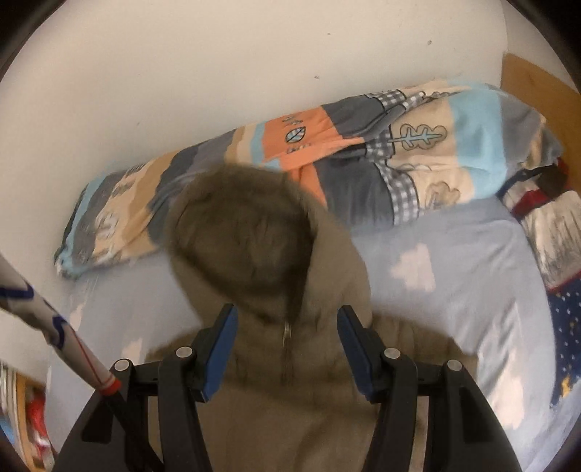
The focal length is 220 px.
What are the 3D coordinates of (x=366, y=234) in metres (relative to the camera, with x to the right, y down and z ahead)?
(0.155, -0.031, 0.417)

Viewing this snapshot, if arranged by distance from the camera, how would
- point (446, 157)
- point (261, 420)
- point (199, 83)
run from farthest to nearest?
point (199, 83) → point (446, 157) → point (261, 420)

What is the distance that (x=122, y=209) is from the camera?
0.536m

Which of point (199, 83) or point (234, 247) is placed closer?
point (234, 247)

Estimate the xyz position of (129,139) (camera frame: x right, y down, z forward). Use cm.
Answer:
(-71.2, -49.6, 71.6)

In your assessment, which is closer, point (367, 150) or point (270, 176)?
point (270, 176)

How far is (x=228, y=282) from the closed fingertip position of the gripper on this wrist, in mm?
220

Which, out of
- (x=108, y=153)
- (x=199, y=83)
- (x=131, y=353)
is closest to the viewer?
(x=131, y=353)

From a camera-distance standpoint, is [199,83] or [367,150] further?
[199,83]

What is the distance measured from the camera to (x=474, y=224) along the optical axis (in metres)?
0.360

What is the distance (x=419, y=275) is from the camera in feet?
1.148

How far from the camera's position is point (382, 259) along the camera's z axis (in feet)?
1.263

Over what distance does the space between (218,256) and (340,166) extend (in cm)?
28.8

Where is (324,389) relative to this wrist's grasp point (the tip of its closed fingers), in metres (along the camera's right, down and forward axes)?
(0.044, 0.138, 0.109)

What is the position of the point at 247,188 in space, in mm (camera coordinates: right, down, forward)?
(-57, -85, 297)

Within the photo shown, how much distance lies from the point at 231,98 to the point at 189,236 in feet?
2.023

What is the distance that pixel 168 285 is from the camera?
45.9cm

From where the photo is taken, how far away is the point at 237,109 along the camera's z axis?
675mm

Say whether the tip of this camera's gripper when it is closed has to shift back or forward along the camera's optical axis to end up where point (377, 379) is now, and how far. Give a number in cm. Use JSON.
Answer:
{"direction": "back", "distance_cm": 6.4}

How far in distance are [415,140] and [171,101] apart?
0.822 m

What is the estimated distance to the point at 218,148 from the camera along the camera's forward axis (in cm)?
53.4

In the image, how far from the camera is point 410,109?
354 mm

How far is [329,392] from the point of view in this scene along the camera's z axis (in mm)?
232

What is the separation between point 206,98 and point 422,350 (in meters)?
0.925

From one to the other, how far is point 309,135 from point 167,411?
510 millimetres

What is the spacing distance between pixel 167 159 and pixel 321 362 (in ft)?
2.421

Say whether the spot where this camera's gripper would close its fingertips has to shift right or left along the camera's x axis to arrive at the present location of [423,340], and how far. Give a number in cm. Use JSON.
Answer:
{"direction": "right", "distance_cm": 19.3}
